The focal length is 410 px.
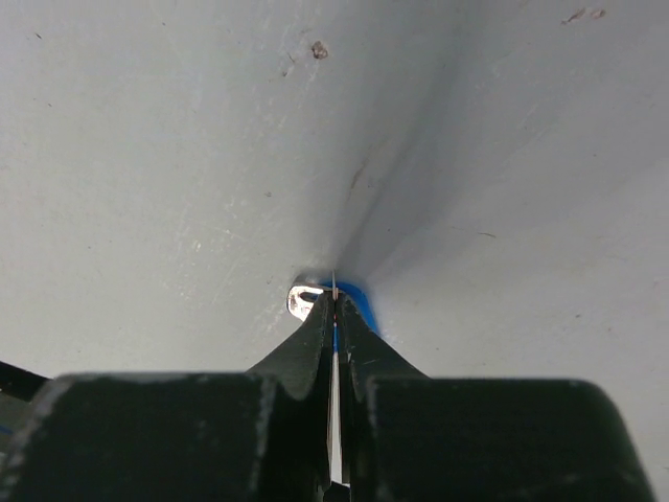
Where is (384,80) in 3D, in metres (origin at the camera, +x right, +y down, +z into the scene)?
(0.011, -0.043, 0.102)

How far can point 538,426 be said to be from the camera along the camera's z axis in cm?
3.2

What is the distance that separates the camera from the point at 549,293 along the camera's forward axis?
0.141 m

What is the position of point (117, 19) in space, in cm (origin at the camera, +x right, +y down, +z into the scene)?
(-5.5, -5.8, 10.1)

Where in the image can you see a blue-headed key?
[362, 299]

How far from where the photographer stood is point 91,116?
0.394 ft

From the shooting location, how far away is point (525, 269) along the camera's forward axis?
13.5 cm

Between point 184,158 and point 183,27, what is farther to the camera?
point 184,158

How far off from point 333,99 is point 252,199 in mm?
43

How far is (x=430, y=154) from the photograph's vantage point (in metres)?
0.113

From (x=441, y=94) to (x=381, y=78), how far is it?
16 millimetres

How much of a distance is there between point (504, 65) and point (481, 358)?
4.63 inches

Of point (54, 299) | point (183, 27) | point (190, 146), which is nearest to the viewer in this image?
point (183, 27)

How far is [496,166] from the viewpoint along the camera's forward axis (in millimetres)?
113

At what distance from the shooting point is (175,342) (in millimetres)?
195

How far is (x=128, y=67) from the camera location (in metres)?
0.109

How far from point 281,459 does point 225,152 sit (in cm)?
9.9

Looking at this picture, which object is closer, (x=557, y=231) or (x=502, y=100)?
(x=502, y=100)
